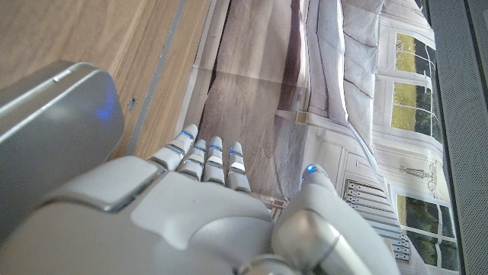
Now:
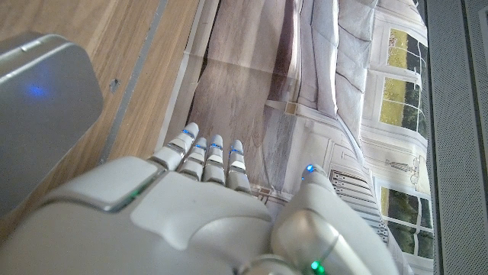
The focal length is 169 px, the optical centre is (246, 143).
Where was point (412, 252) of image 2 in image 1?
[435, 264]
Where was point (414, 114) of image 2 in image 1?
[427, 118]
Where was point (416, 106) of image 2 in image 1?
[429, 110]
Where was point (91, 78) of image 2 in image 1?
[114, 101]
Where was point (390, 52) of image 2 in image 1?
[398, 56]
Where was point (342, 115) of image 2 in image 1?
[353, 122]
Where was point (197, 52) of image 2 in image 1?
[205, 65]
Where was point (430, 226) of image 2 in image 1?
[452, 235]
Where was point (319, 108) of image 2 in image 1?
[331, 116]
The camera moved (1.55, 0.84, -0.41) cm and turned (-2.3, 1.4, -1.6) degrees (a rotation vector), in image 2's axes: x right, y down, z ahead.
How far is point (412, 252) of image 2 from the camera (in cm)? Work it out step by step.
Match in image 1: (435, 264)
Lens distortion: small, but non-square pixels can throw off triangulation
Estimated depth ~ 52.3 cm
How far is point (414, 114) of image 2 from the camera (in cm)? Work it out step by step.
Match in image 1: (427, 118)
Lens distortion: small
Without the rotation = (427, 118) rotated by (2.3, -1.4, 1.6) degrees = (420, 117)
Parallax in x = 420 - 414 = 6 px, too small to triangulate
Estimated depth ~ 57.1 cm
